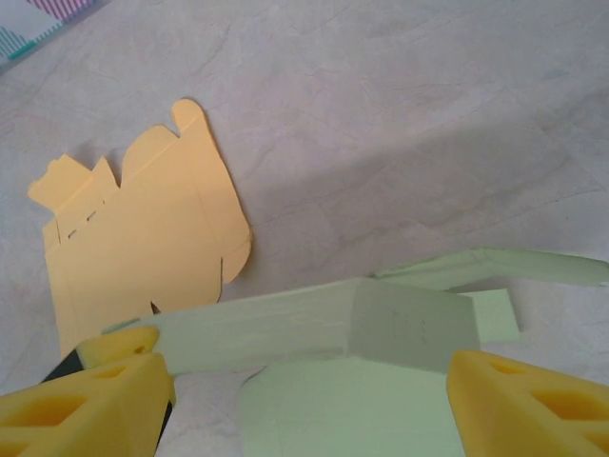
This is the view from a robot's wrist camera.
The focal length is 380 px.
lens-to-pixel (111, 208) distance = 44 cm
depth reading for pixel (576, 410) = 7 cm
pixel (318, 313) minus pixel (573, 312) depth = -7 cm
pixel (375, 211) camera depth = 28 cm
